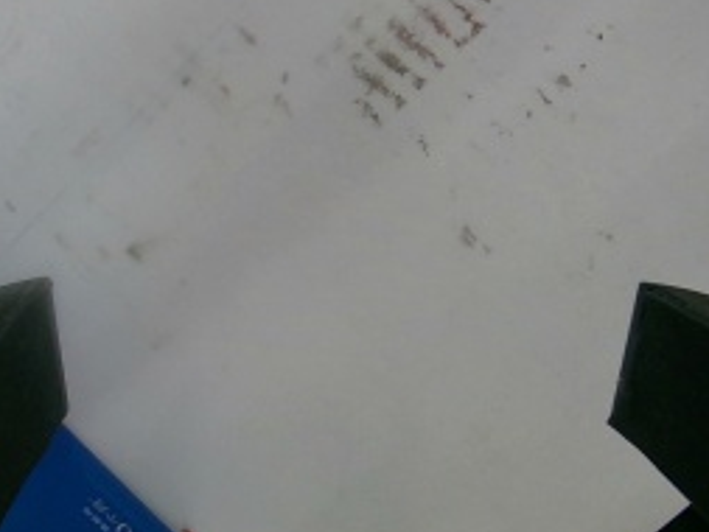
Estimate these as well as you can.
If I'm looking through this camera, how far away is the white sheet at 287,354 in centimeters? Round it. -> The depth is 27 cm.
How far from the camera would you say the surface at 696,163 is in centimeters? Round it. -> The camera is 28 cm from the surface at 696,163.
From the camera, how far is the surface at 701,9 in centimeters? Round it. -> Estimated at 27 cm.
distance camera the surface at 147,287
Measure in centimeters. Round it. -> Close to 26 cm.
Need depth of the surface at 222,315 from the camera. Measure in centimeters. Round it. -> That's 26 cm.
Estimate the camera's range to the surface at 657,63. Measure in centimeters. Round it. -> It's 27 cm away.
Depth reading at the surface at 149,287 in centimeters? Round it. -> It's about 26 cm away.
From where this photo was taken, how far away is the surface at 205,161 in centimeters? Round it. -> I'd estimate 26 cm.
